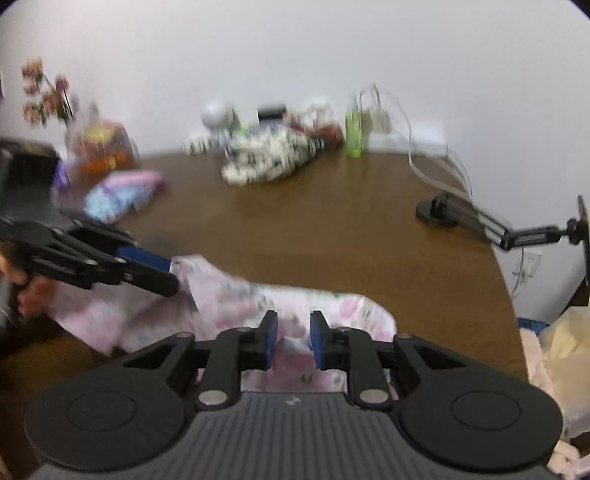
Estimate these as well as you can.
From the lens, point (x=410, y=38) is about 16.4 inches away.
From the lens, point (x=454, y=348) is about 6.9 inches away.
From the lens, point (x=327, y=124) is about 21.5 inches away.
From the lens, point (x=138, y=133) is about 31.3 inches away.
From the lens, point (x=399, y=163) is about 18.7 inches away.
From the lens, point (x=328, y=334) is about 3.8 inches away.
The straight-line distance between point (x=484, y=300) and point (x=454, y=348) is 2.6 inches.
